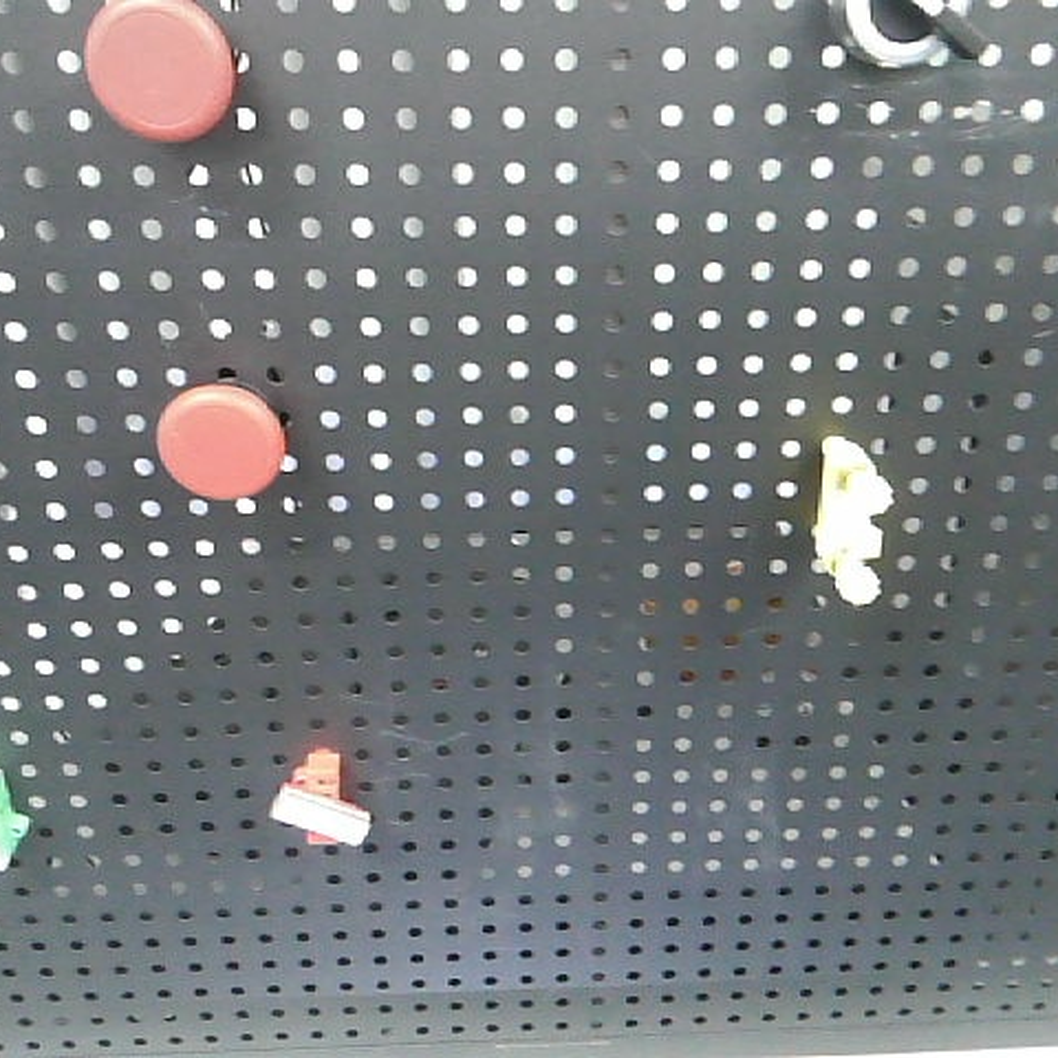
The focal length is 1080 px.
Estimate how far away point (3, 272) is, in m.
0.34
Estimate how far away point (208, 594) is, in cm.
38.9
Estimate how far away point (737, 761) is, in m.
0.43
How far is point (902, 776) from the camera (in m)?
0.45
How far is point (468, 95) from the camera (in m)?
0.32
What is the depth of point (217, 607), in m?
0.39
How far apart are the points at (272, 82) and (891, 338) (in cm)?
21.2
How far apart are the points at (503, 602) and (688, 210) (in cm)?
15.4
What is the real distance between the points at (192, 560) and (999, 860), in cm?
35.3
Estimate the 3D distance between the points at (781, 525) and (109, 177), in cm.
24.8
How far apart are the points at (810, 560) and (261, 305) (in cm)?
21.1
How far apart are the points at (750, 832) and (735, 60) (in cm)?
29.8
